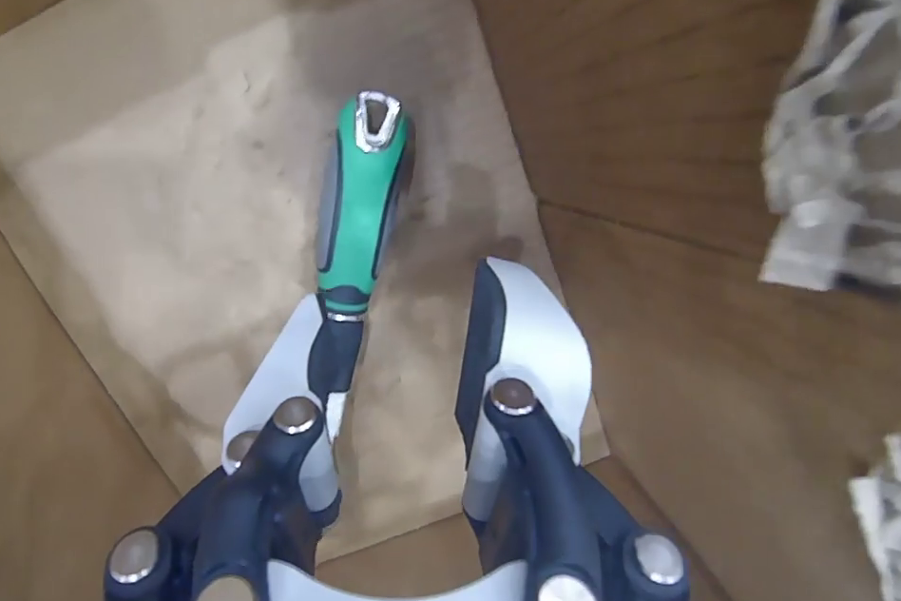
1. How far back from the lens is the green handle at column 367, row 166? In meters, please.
Around 0.172 meters.
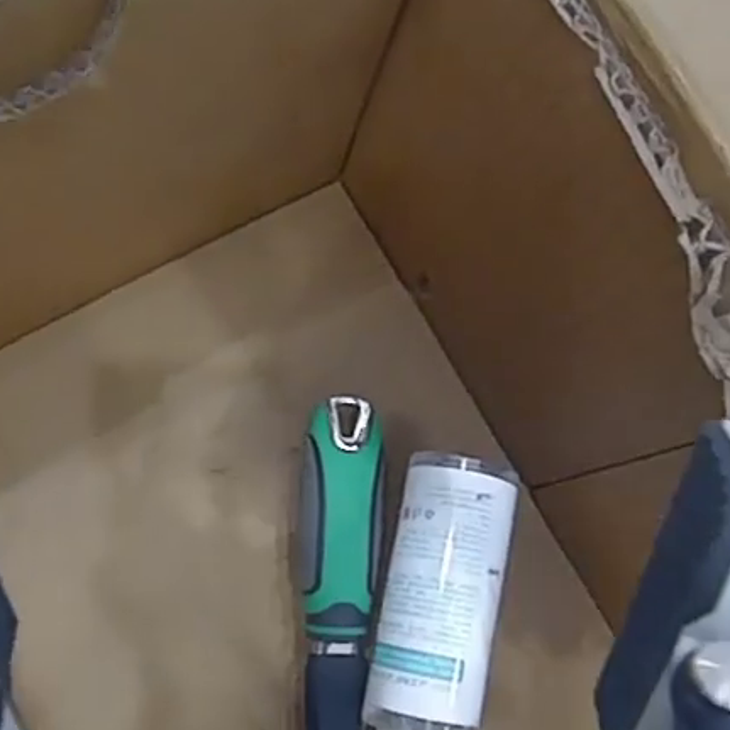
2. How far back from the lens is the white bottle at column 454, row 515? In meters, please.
Around 0.277 meters.
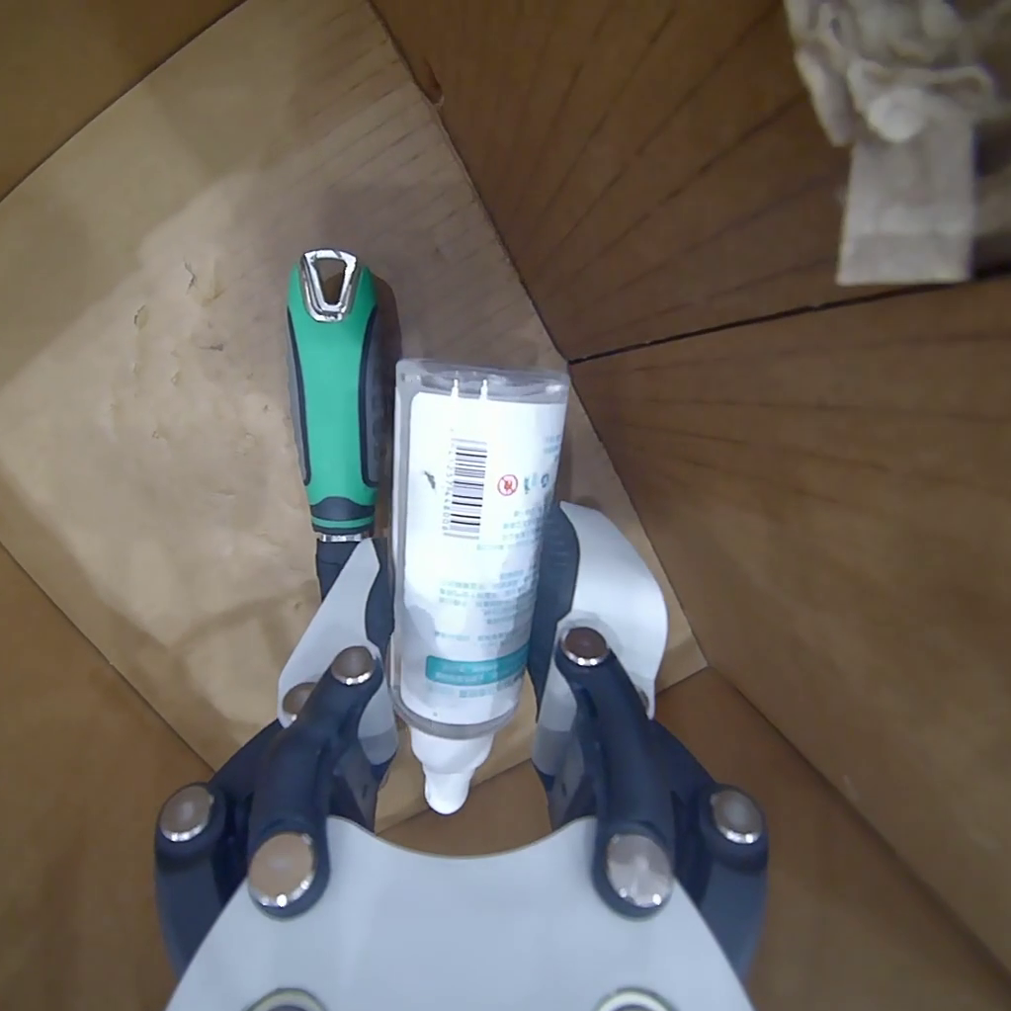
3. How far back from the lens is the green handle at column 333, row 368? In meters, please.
Around 0.145 meters.
